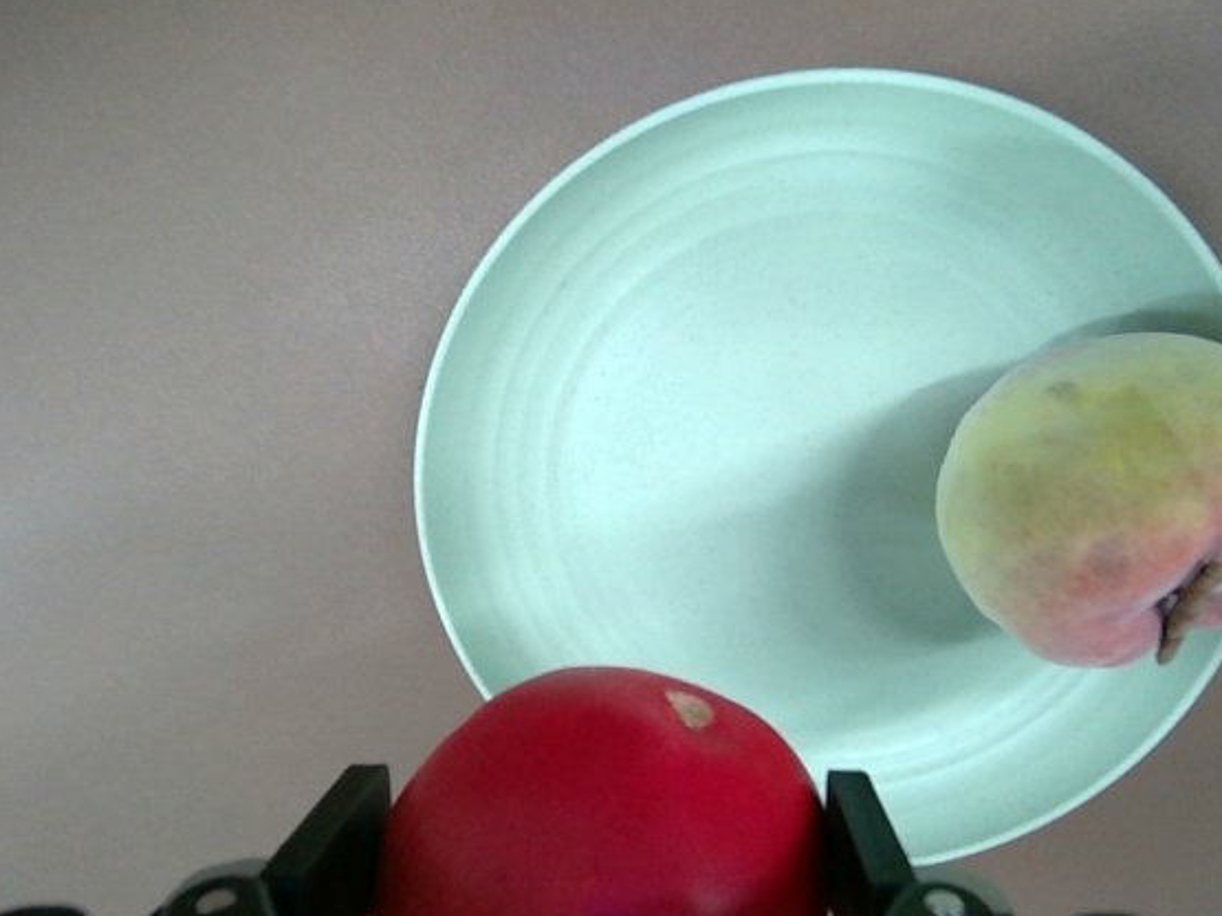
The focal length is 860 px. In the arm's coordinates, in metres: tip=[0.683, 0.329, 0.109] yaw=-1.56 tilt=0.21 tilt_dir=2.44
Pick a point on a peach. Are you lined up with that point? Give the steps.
Peach: pixel (1139, 494)
Where the gripper would land: (677, 589)
Offset right in the image: about 0.103 m
Offset up in the image: about 0.052 m
Image right, in the arm's axes = (cos(yaw), sin(yaw)) = (cos(-1.56), sin(-1.56)) = (0.011, -1.000)
Image up, in the arm's axes = (-sin(yaw), cos(yaw)) = (1.000, 0.011)
Move = offset right * image right + offset up * image up = 0.103 * (0.011, -1.000) + 0.052 * (1.000, 0.011) = (0.053, -0.102) m
Goal = tip + move = (0.683, 0.329) + (0.053, -0.102) = (0.736, 0.227) m
Distance to move = sqrt(0.053^2 + (-0.102)^2) = 0.115 m
Lined up (within 0.02 m)? 0.115 >= 0.02, so no
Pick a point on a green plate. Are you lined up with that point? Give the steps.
Green plate: pixel (688, 395)
Where the gripper would land: (677, 589)
Offset right in the image: about 0.005 m
Offset up in the image: about 0.060 m
Image right, in the arm's axes = (cos(yaw), sin(yaw)) = (cos(-1.56), sin(-1.56)) = (0.011, -1.000)
Image up, in the arm's axes = (-sin(yaw), cos(yaw)) = (1.000, 0.011)
Move = offset right * image right + offset up * image up = 0.005 * (0.011, -1.000) + 0.060 * (1.000, 0.011) = (0.060, -0.004) m
Goal = tip + move = (0.683, 0.329) + (0.060, -0.004) = (0.743, 0.325) m
Distance to move = sqrt(0.060^2 + (-0.004)^2) = 0.060 m
Lined up (within 0.02 m)? 0.060 >= 0.02, so no
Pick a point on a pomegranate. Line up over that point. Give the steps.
Pomegranate: pixel (602, 857)
Where the gripper would land: (677, 589)
Offset right in the image: about 0.007 m (as if seen from straight overhead; perspective puts the point's pixel left of the landing spot)
Offset up in the image: about 0.019 m (as if seen from straight overhead; perspective puts the point's pixel below the landing spot)
Image right, in the arm's axes = (cos(yaw), sin(yaw)) = (cos(-1.56), sin(-1.56)) = (0.011, -1.000)
Image up, in the arm's axes = (-sin(yaw), cos(yaw)) = (1.000, 0.011)
Move = offset right * image right + offset up * image up = 0.007 * (0.011, -1.000) + 0.019 * (1.000, 0.011) = (0.019, -0.007) m
Goal = tip + move = (0.683, 0.329) + (0.019, -0.007) = (0.702, 0.322) m
Distance to move = sqrt(0.019^2 + (-0.007)^2) = 0.02025 m
Lined up already (within 0.02 m)? 0.02025 >= 0.02, so no
